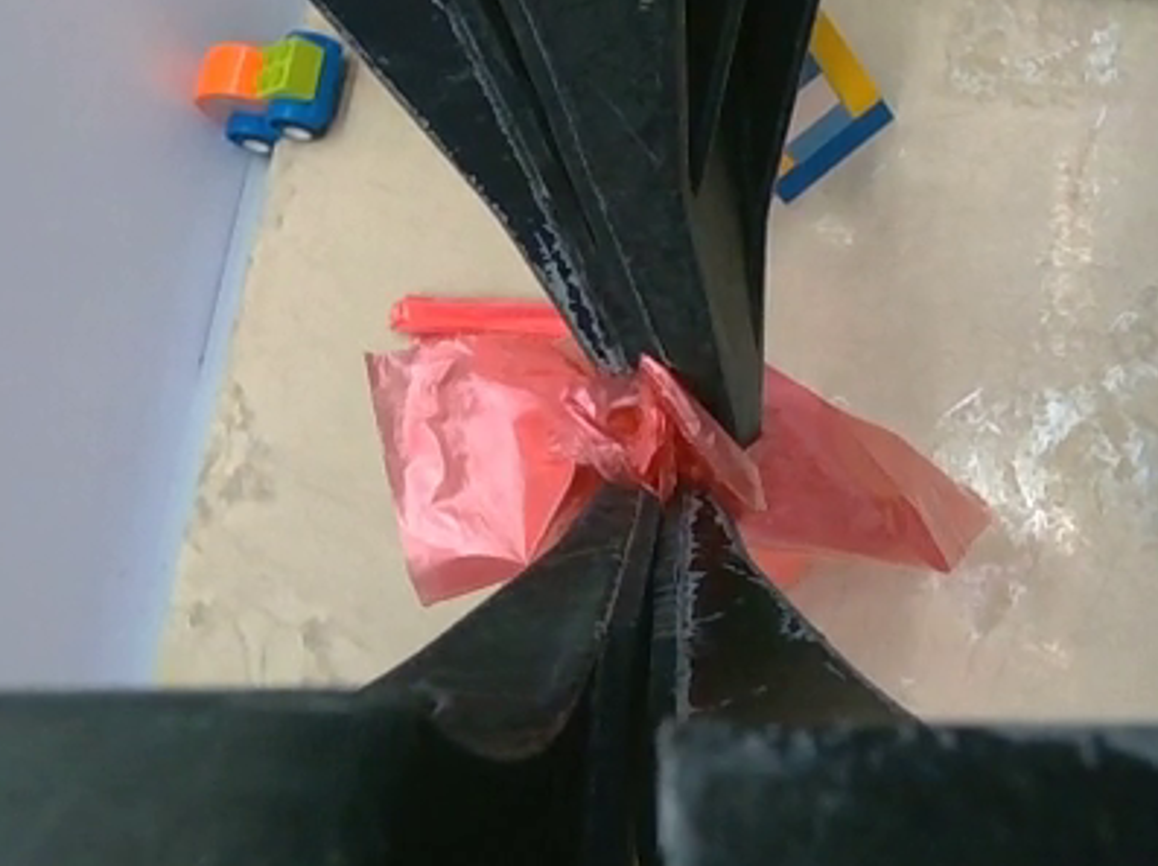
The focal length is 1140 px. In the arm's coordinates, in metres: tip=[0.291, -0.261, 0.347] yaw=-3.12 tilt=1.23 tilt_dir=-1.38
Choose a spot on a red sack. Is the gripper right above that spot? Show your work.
Red sack: pixel (500, 424)
Going straight down, the gripper lands at: (667, 488)
Error right in the image ≈ -0.017 m
Error up in the image ≈ 0.006 m
Image right, in the arm's axes = (cos(yaw), sin(yaw)) = (cos(-3.12), sin(-3.12)) = (-1.000, -0.022)
Image up, in the arm's axes = (-sin(yaw), cos(yaw)) = (0.022, -1.000)
Move = error right * image right + error up * image up = -0.017 * (-1.000, -0.022) + 0.006 * (0.022, -1.000) = (0.017, -0.006) m
Target = tip + move = (0.291, -0.261) + (0.017, -0.006) = (0.308, -0.267) m
Length of the move = sqrt(0.017^2 + (-0.006)^2) = 0.018 m
Lined up (within 0.02 m)? 0.018 < 0.02, so yes
